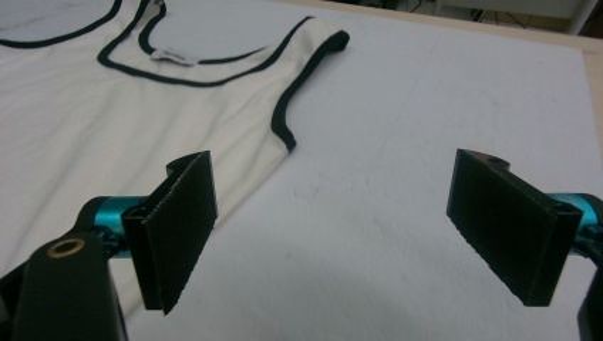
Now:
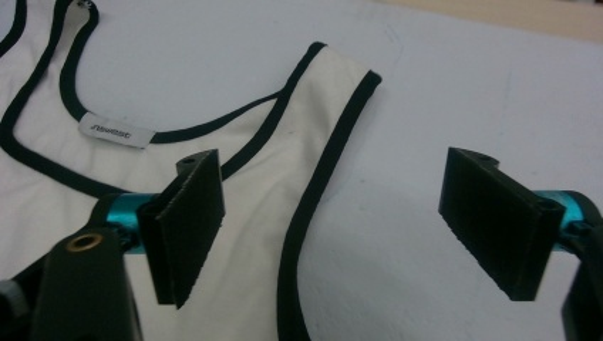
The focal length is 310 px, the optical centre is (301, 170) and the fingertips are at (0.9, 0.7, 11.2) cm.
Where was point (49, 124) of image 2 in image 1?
[130, 56]
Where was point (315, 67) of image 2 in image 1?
[307, 25]
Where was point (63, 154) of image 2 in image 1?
[140, 67]
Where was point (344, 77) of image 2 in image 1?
[326, 32]
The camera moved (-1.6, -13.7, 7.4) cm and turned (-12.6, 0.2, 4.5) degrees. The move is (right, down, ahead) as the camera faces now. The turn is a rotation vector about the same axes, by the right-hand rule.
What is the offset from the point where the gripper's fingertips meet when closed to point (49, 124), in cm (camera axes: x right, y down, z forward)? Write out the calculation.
Same point in image 1: (130, 56)
Lens distortion: small
With the camera's turn undone = (130, 56) rotated by (12.6, -0.2, -4.5) degrees = (97, -14)
Disparity in y = -14 - 124 = -138 px
Pixels from centre = -14 - 170 = -184 px
Depth = (focal length * move down - pixels from centre * move ahead) / disparity = (310 * (-13.7) - (-184) * 7.4) / (-138) = (-4247 - (-1361.6)) / (-138) = -2885.4 / (-138) = 20.9 cm
Right of the camera ~ -17.2 cm
Down from the camera ~ -3.1 cm
From the fingertips = (right, down, depth) - fingertips = (-17.2, -3.1, 20.9) - (0.9, 0.7, 11.2) = (-18.1, -3.8, 9.7) cm
Would closing now pinch that exact spot? no
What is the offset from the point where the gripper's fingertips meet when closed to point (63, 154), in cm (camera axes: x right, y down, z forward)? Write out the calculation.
Same point in image 1: (140, 67)
Lens distortion: small
With the camera's turn undone = (140, 67) rotated by (12.6, -0.2, -4.5) degrees = (111, -1)
Disparity in y = -1 - 154 = -155 px
Pixels from centre = -1 - 170 = -171 px
Depth = (focal length * move down - pixels from centre * move ahead) / disparity = (310 * (-13.7) - (-171) * 7.4) / (-155) = (-4247 - (-1265.4)) / (-155) = -2981.6 / (-155) = 19.2 cm
Right of the camera ~ -14.9 cm
Down from the camera ~ -1.0 cm
From the fingertips = (right, down, depth) - fingertips = (-14.9, -1.0, 19.2) - (0.9, 0.7, 11.2) = (-15.8, -1.7, 8.0) cm
Would closing now pinch that exact spot? no
